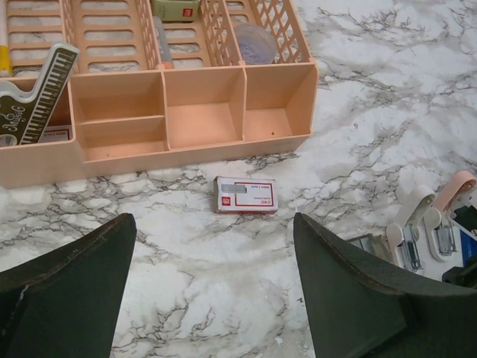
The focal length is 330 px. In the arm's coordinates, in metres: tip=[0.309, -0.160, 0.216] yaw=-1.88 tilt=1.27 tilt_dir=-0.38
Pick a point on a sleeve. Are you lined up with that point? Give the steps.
Sleeve: at (245, 194)
Going straight down, the gripper lands at: (173, 272)
Offset right in the picture ≈ 0.070 m
Offset up in the picture ≈ 0.082 m
Picture right, in the arm's axes = (cos(yaw), sin(yaw)) = (cos(-1.88), sin(-1.88)) = (-0.304, -0.953)
Picture up, in the arm's axes = (-sin(yaw), cos(yaw)) = (0.953, -0.304)
Move = offset right * picture right + offset up * picture up = 0.070 * (-0.304, -0.953) + 0.082 * (0.953, -0.304) = (0.057, -0.092) m
Target = tip + move = (0.309, -0.160) + (0.057, -0.092) = (0.366, -0.252) m
Length of the move = sqrt(0.057^2 + (-0.092)^2) = 0.108 m
Lined up (within 0.02 m)? 0.108 >= 0.02, so no
